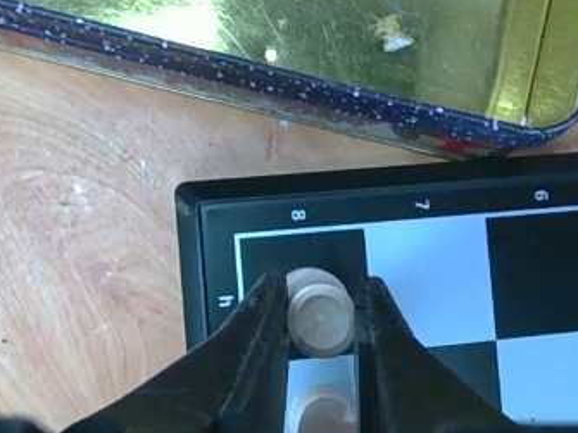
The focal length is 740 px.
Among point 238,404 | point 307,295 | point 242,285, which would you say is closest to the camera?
point 238,404

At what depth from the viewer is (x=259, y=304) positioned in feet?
0.409

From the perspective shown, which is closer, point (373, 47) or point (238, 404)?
point (238, 404)

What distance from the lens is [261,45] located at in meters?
0.204

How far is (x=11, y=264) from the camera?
20.5 cm

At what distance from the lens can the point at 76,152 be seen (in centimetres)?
20.6

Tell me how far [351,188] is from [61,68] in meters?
0.086

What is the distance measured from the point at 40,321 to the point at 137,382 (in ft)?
0.099

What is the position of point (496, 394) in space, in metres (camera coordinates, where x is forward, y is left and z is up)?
(0.188, -0.054, -0.046)

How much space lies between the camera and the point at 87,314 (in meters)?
0.205

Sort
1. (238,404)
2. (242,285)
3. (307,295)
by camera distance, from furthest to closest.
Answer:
(242,285) > (307,295) > (238,404)

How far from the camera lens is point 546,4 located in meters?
0.203

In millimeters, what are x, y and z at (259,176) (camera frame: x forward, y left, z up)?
(192, 7, 10)

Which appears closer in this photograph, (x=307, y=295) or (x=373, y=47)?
(x=307, y=295)

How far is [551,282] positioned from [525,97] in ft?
0.173

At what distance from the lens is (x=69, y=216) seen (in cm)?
20.5

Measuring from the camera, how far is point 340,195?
18.9cm

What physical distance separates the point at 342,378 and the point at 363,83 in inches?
3.14

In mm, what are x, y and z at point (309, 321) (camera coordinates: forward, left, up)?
(139, -4, -20)

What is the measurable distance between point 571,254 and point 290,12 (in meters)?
0.100

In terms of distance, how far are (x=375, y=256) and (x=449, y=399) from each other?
0.106 meters

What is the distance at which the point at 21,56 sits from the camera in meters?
0.206
